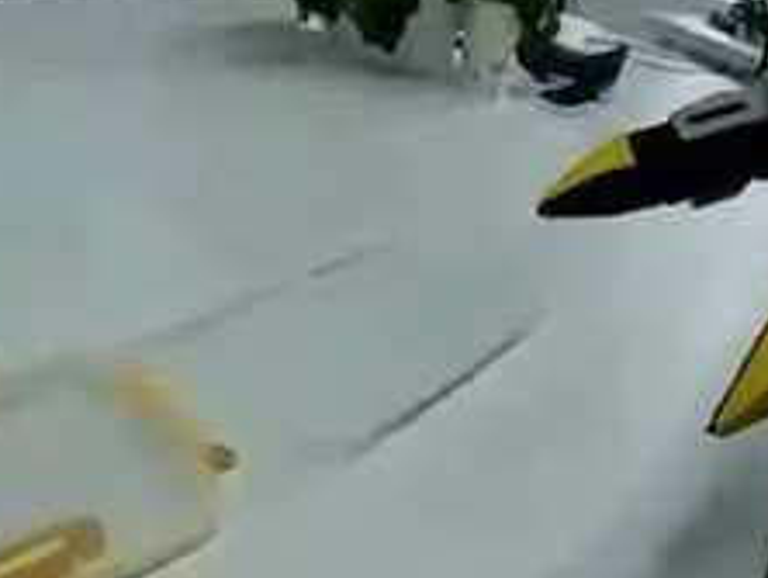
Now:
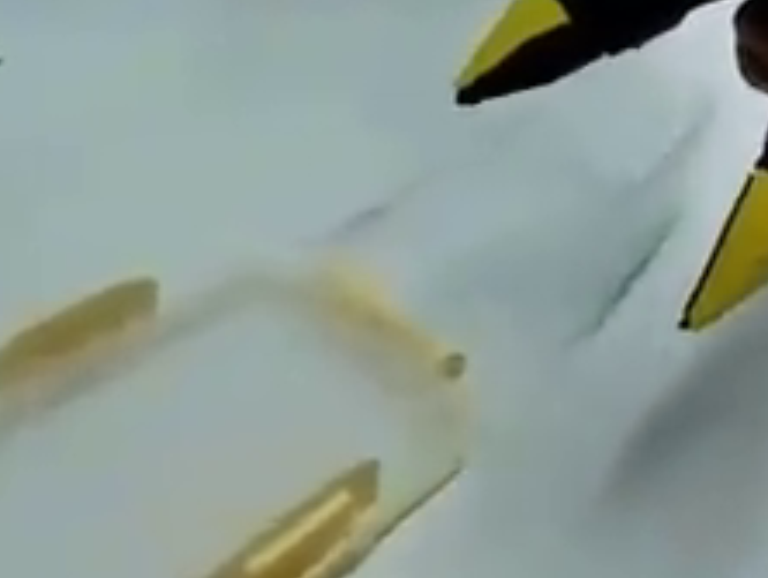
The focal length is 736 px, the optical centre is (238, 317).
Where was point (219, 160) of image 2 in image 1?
[87, 260]
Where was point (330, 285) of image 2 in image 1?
[141, 379]
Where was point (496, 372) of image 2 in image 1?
[264, 468]
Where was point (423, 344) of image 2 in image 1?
[202, 438]
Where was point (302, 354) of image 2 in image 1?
[96, 434]
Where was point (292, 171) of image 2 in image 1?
[146, 275]
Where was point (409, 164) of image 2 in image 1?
[256, 276]
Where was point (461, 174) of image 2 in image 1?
[302, 289]
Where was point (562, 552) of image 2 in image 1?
out of view
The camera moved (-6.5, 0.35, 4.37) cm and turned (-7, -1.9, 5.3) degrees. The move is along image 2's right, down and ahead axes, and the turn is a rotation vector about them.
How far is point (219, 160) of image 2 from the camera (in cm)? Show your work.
Same point in image 1: (87, 260)
Lens distortion: small
Corrected for the turn = (87, 260) rotated by (7, 1.9, -5.3) degrees = (101, 182)
Parallax in x = 101 − 219 = -118 px
Pixels from centre = 101 − 238 = -137 px
Depth = (focal length × move right − pixels from centre × move ahead) ÷ parallax = (736 × (-6.5) − (-137) × 4.37) ÷ (-118) = (-4784 − (-598.69)) ÷ (-118) = -4185.31 ÷ (-118) = 35.5 cm
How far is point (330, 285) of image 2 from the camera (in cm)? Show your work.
Same point in image 1: (141, 379)
Lens distortion: small
Corrected for the turn = (141, 379) rotated by (7, 1.9, -5.3) degrees = (168, 296)
Parallax in x = 168 − 330 = -162 px
Pixels from centre = 168 − 238 = -70 px
Depth = (focal length × move right − pixels from centre × move ahead) ÷ parallax = (736 × (-6.5) − (-70) × 4.37) ÷ (-162) = (-4784 − (-305.9)) ÷ (-162) = -4478.1 ÷ (-162) = 27.6 cm
